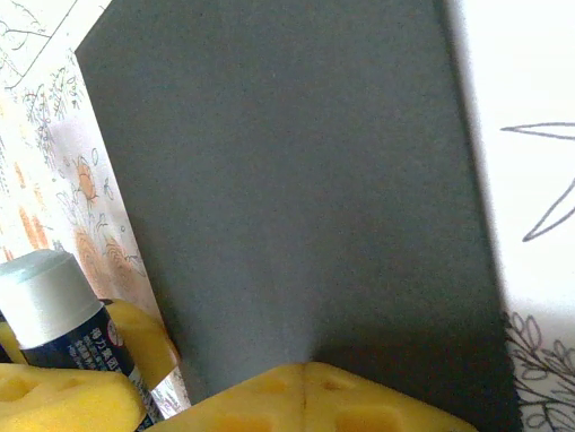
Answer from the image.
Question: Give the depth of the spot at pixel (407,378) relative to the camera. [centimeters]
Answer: 7.2 centimeters.

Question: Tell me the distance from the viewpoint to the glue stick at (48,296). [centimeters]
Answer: 12.3 centimeters.

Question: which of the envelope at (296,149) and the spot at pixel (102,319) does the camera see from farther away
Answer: The spot at pixel (102,319).

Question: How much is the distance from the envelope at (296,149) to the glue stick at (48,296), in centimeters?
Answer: 9.0 centimeters.

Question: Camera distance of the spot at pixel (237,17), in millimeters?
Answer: 75 millimeters.

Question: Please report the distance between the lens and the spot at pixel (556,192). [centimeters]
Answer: 4.6 centimeters.

